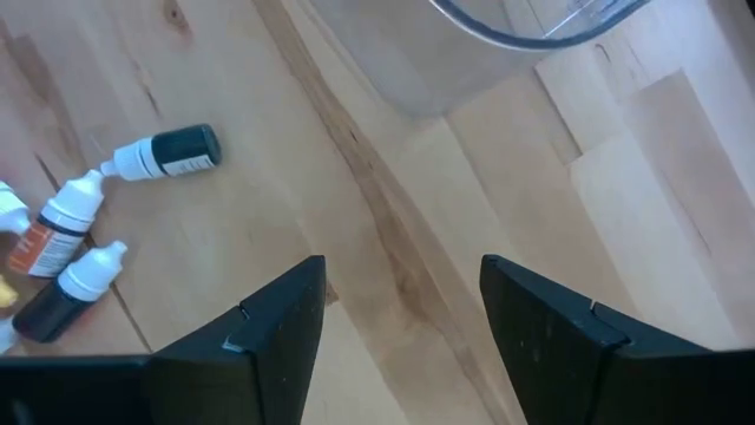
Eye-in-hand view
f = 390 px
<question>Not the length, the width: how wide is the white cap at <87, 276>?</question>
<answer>0.6 inches</answer>
